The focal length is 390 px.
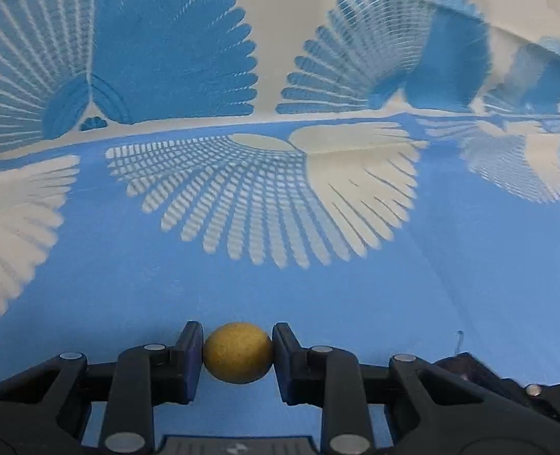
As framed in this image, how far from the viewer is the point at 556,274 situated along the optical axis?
0.30 meters

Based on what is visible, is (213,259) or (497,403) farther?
(213,259)

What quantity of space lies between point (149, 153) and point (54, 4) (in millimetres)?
135

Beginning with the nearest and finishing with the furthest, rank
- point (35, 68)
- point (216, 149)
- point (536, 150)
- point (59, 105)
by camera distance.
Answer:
point (35, 68), point (59, 105), point (216, 149), point (536, 150)

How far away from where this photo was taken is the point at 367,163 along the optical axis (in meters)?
0.32

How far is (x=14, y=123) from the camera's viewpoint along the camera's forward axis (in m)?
0.22

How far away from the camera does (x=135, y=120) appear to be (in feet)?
0.91

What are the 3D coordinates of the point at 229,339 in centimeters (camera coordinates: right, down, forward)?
(-1.8, 4.2, 13.8)

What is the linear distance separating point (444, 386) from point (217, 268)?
176mm

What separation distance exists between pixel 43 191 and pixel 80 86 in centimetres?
8.1

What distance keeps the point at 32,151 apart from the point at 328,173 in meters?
0.23

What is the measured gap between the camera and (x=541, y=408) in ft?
0.44

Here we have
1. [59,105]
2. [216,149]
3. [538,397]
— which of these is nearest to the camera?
[538,397]

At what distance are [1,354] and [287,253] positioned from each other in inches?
7.68

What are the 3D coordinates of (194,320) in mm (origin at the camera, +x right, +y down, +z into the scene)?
(-49, 54, 215)

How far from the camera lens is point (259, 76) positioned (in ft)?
0.97

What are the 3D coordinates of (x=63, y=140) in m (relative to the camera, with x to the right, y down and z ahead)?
(-0.165, -0.069, 0.256)

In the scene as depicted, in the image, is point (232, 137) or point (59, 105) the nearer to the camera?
point (59, 105)

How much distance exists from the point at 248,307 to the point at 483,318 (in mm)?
177

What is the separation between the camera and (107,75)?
0.24 metres

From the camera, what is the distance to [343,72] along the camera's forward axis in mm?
327

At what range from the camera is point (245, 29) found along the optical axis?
264 mm

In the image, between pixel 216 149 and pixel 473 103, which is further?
pixel 473 103
